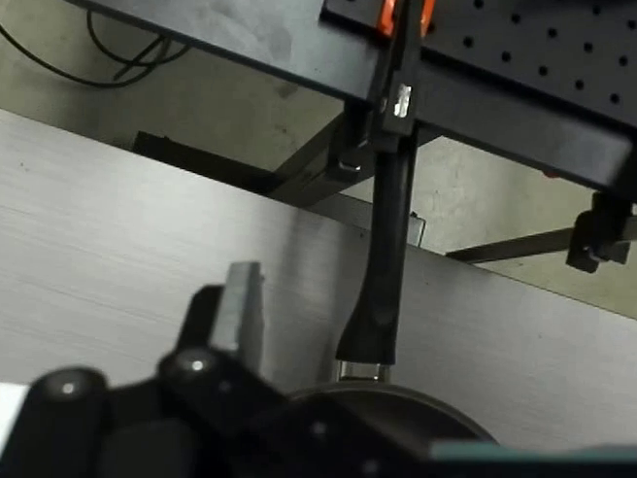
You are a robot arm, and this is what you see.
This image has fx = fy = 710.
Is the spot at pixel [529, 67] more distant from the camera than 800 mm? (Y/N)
N

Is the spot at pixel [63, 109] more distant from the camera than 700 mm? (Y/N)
Y

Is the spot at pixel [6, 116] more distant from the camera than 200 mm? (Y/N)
Y

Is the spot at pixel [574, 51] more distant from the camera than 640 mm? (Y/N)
N

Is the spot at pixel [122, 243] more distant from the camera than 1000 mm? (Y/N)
N

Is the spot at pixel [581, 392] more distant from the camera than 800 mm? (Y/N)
N

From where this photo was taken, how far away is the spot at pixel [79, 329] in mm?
518 mm

